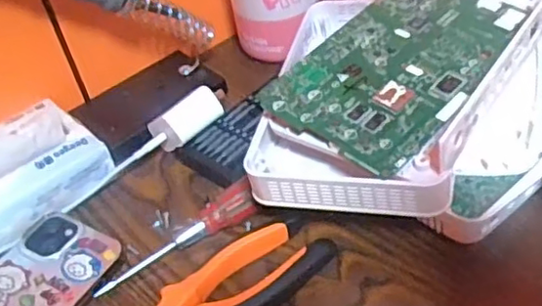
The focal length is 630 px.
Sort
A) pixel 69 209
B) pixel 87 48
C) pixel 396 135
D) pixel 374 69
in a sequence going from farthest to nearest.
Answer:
pixel 87 48, pixel 69 209, pixel 374 69, pixel 396 135

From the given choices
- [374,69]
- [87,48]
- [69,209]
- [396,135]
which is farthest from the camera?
[87,48]

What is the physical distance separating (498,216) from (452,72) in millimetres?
91

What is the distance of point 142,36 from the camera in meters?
0.515

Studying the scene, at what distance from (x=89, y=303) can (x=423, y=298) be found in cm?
20.1

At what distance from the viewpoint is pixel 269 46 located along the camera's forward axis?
521mm

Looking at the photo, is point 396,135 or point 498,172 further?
point 498,172

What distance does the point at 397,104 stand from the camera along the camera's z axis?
370 millimetres

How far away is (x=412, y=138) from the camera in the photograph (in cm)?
35.2

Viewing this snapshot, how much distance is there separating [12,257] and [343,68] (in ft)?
0.801

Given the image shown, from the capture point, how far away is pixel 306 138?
1.231ft

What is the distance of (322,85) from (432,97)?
2.63 inches

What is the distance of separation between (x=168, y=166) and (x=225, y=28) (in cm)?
15.8

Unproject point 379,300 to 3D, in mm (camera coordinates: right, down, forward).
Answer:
(63, 86, 360)

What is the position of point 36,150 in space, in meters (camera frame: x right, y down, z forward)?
(-0.152, -0.002, 0.415)

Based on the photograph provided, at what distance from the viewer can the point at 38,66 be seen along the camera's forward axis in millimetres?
478

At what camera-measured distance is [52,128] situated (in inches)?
16.71

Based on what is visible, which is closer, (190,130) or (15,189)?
(15,189)

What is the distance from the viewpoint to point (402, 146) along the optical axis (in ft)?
1.148

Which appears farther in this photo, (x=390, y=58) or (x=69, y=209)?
(x=69, y=209)

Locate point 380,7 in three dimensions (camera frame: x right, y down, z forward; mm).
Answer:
(75, -99, 430)

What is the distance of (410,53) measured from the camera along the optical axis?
1.302ft

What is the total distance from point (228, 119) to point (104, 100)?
4.31 inches
